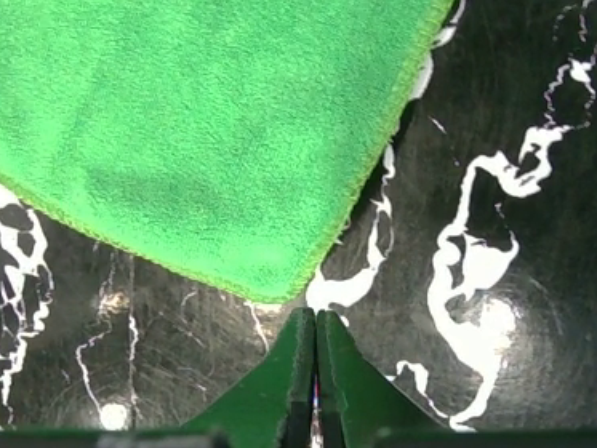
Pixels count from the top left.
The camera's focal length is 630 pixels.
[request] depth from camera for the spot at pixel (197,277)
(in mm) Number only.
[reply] 216
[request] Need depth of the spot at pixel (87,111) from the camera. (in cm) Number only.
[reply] 21.3
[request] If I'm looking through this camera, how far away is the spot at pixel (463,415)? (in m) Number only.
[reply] 0.201
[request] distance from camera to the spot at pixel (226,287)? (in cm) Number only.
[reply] 21.2
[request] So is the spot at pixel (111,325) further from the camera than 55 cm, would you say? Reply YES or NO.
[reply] NO.
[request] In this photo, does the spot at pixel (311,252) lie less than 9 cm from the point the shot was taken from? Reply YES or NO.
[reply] NO.
